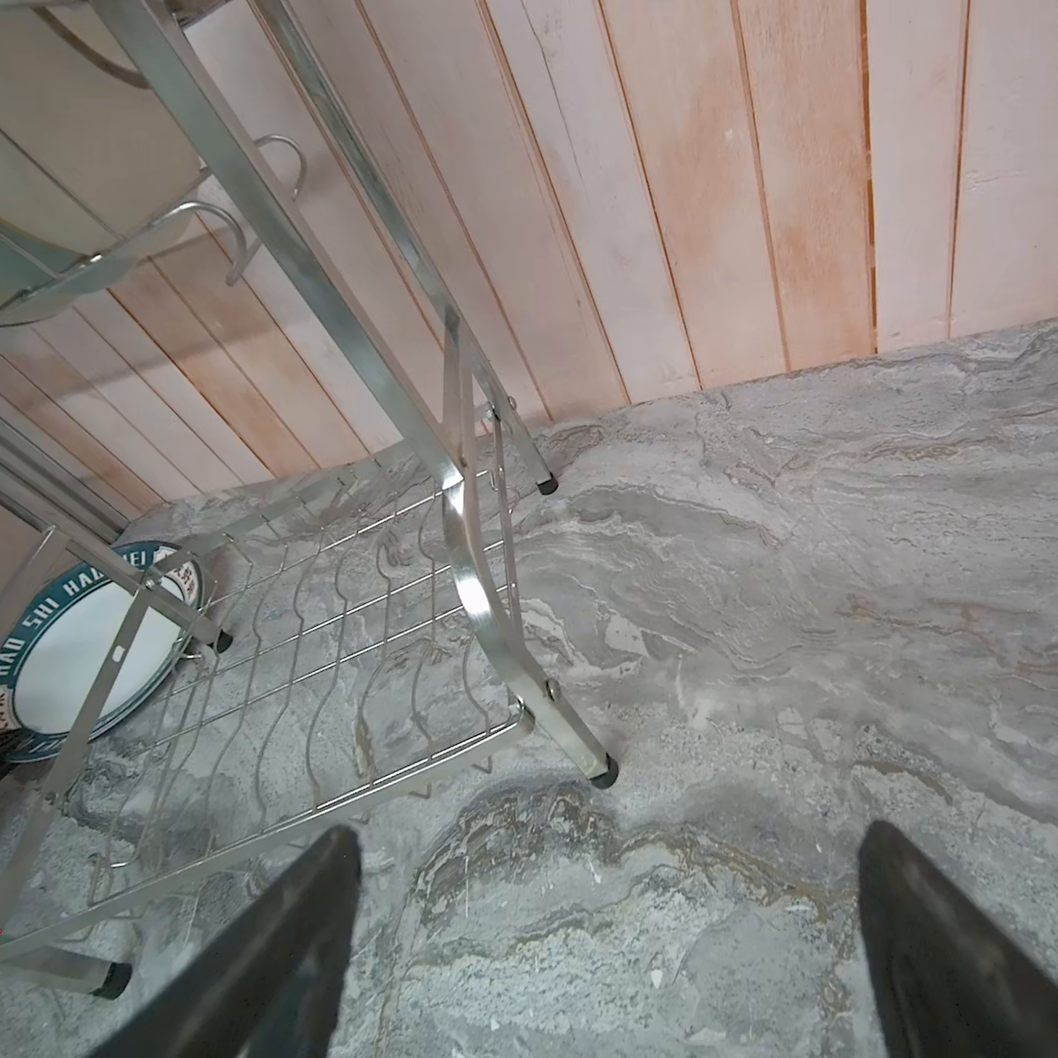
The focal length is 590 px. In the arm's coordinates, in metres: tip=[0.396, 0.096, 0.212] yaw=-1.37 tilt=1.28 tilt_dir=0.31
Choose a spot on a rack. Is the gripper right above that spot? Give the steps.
Rack: at (356, 670)
Where the gripper would land: (804, 1043)
Error right in the picture ≈ -0.281 m
Error up in the picture ≈ 0.211 m
Picture right, in the arm's axes = (cos(yaw), sin(yaw)) = (cos(-1.37), sin(-1.37)) = (0.199, -0.980)
Picture up, in the arm's axes = (-sin(yaw), cos(yaw)) = (0.980, 0.199)
Move = error right * picture right + error up * picture up = -0.281 * (0.199, -0.980) + 0.211 * (0.980, 0.199) = (0.151, 0.317) m
New position = tip + move = (0.396, 0.096) + (0.151, 0.317) = (0.547, 0.413) m
Distance to move = sqrt(0.151^2 + 0.317^2) = 0.351 m
Lined up (within 0.02 m)? 0.351 >= 0.02, so no
